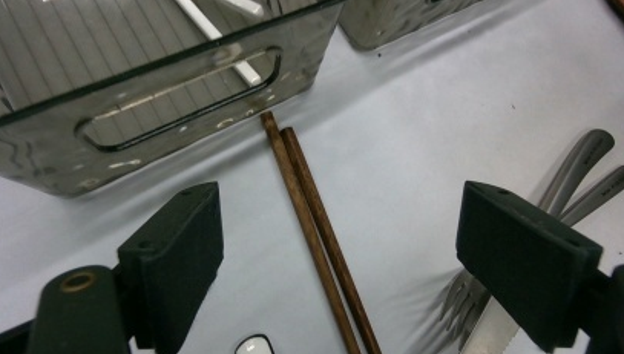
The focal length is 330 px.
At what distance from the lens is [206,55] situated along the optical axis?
114 millimetres

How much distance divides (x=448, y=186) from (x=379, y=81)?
7.8 cm

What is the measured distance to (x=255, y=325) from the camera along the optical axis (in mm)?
164

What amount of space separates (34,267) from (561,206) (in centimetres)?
29.4

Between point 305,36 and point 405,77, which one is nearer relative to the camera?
point 305,36

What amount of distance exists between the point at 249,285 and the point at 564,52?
0.915 ft

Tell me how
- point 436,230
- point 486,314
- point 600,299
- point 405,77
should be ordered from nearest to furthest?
point 600,299
point 486,314
point 436,230
point 405,77

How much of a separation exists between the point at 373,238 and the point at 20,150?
0.158 meters

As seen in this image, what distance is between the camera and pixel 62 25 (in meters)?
0.183

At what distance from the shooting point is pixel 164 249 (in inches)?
2.58

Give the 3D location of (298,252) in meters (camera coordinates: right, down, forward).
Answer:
(-0.007, 0.040, 0.177)

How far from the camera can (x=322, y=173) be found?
0.625 feet

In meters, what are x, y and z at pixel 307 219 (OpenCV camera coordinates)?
(-0.002, 0.023, 0.180)

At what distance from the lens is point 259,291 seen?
169 millimetres

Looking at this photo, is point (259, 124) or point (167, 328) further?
point (259, 124)

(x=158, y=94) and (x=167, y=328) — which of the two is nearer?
(x=167, y=328)

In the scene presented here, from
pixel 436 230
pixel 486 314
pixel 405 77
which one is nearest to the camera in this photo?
pixel 486 314

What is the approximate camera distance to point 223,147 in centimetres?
18.4

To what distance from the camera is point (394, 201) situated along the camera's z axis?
194mm

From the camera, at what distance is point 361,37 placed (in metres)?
0.203

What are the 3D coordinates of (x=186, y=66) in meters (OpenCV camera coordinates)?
(-0.044, -0.038, 0.115)

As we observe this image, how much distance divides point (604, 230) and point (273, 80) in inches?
9.07
